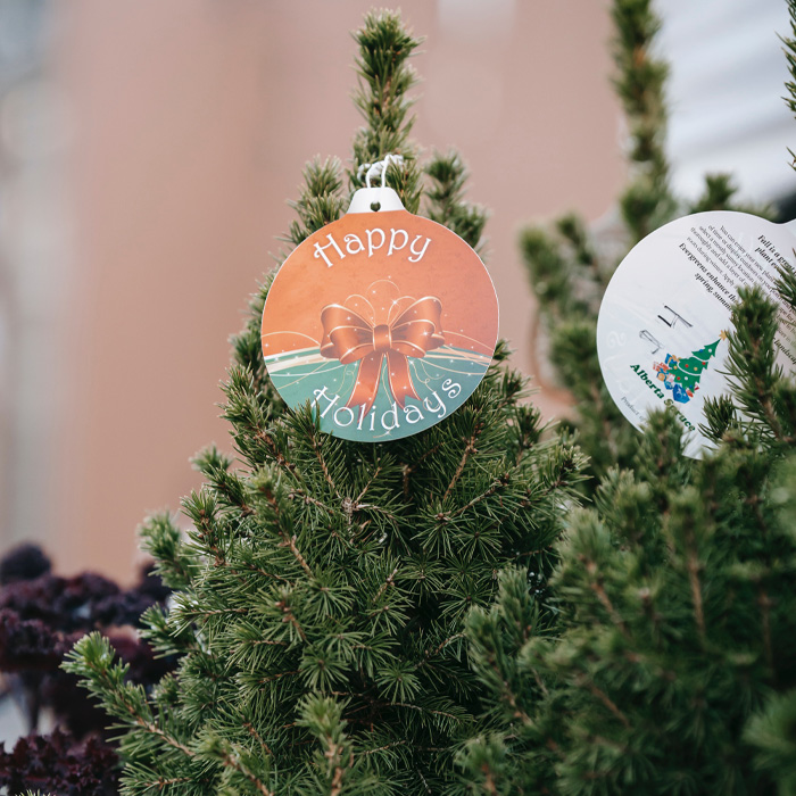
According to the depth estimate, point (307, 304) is 39.0 centimeters from the camera.
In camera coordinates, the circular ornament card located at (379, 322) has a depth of 38.7 centimeters.
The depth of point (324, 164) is 41.5 centimeters.
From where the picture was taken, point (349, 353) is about 38.7 centimeters away.
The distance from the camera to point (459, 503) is 37.3 centimeters.
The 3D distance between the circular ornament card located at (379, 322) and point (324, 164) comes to 7.6 centimeters.
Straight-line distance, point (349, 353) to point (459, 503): 7.1 centimeters.
